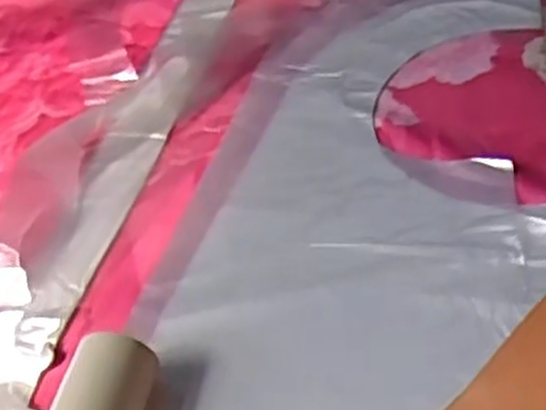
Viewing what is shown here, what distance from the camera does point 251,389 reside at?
1.279ft

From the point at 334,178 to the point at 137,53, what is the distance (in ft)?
0.734

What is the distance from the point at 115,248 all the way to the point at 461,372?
8.50 inches

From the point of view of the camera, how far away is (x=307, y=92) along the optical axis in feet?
1.797

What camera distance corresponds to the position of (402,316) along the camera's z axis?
1.334ft

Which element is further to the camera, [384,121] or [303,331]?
[384,121]

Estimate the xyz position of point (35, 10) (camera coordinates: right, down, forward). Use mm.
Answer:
(-192, -161, 671)

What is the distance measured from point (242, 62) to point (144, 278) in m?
0.188

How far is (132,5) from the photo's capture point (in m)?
0.665

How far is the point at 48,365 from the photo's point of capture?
43.3 cm

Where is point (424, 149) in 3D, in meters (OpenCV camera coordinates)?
(0.096, -0.035, 0.484)

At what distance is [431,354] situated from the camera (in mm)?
389

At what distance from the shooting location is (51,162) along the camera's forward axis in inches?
20.18

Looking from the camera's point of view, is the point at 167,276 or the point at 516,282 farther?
the point at 167,276

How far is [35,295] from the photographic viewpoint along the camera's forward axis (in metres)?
0.462

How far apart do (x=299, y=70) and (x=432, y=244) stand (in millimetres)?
194

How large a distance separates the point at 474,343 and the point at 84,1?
456 mm

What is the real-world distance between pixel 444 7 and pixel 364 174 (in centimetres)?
18.8

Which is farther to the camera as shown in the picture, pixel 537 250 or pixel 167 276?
pixel 167 276

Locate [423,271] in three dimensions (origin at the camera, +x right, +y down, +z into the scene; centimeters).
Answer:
(8.3, 3.6, 42.1)

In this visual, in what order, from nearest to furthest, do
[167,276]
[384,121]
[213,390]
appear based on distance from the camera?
[213,390] → [167,276] → [384,121]

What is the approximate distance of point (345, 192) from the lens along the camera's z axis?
47.7 cm

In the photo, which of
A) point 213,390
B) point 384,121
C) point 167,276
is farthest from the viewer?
point 384,121
